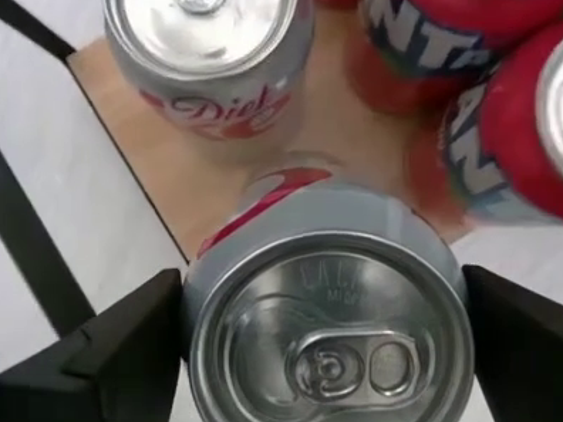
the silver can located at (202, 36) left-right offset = left by 3.2 cm
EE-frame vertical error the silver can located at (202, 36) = up by 5.9 cm
